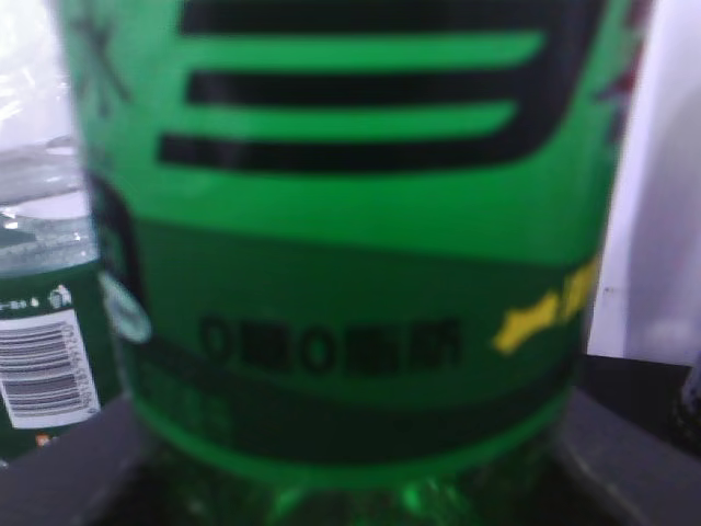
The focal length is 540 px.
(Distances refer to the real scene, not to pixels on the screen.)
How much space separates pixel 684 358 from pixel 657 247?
0.046 meters

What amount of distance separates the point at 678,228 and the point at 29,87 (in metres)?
0.257

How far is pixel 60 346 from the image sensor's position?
123mm

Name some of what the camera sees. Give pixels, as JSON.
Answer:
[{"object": "sprite", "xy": [351, 219]}]

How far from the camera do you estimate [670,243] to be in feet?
0.644

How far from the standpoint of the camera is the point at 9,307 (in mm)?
117

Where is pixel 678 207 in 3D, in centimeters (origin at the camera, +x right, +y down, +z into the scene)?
(11.5, -1.2, 19.2)

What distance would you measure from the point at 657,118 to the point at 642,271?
0.056 meters

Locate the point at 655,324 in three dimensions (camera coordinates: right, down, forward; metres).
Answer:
(0.116, 0.031, 0.208)

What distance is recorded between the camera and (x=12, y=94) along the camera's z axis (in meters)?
0.224

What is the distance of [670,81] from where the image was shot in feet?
0.589

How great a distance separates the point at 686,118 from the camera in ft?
0.596

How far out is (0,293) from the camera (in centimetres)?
11.5

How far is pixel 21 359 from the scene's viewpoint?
0.398ft
